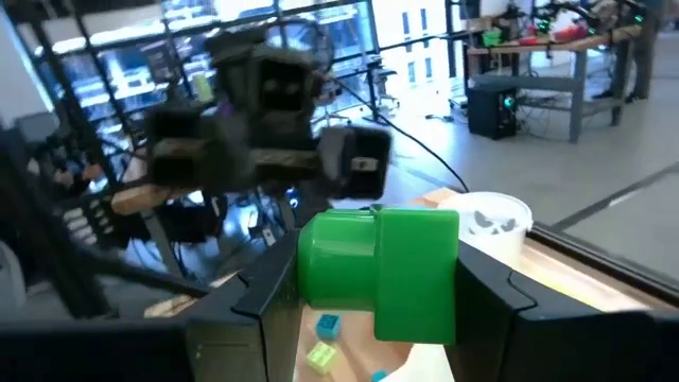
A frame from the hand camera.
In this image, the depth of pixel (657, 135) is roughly 294 cm.
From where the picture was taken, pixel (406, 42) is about 458 cm away.
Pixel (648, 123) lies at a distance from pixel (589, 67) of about 76 cm.
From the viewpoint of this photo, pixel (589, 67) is 343 cm away.
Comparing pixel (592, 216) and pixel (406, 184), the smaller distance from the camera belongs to pixel (592, 216).
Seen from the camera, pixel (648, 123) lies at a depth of 318 cm.
